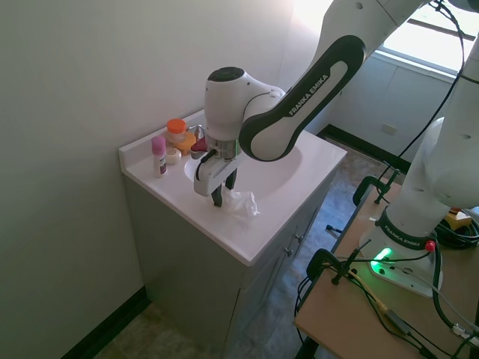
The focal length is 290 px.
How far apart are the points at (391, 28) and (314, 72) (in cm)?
13.4
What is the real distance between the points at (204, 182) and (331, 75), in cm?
32.8
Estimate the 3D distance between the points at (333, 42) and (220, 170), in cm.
34.8
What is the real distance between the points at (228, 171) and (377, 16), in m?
0.42
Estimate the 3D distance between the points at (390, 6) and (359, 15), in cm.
4.2
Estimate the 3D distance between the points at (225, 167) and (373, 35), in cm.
38.8
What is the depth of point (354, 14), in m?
0.43
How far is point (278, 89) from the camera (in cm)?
59.4
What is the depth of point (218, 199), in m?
0.75
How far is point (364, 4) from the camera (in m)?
0.43
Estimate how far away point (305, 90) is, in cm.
46.5
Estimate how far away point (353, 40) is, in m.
0.43
